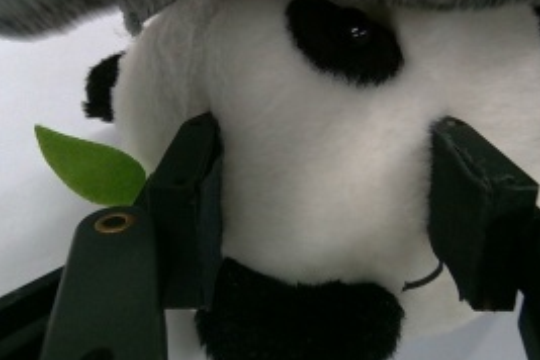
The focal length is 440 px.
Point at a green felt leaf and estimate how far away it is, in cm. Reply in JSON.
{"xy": [92, 164], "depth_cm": 12.8}
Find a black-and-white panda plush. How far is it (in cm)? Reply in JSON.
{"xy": [330, 146], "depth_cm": 8.8}
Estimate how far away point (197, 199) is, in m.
0.07
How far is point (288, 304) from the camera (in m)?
0.09
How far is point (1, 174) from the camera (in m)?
0.16
